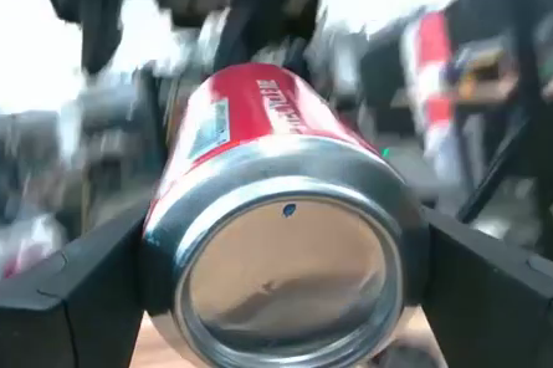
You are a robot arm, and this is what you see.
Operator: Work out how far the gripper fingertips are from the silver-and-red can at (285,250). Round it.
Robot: 0.03 m
